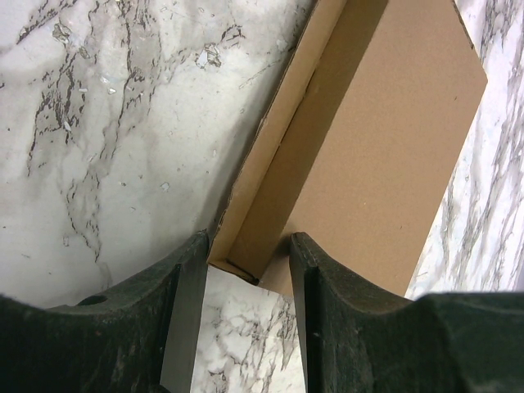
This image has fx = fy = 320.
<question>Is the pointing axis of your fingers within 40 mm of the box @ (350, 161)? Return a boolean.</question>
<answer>False</answer>
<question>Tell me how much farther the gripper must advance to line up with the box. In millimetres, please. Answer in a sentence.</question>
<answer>Along where the gripper points, the separation between its tips and the box is 35 mm.</answer>
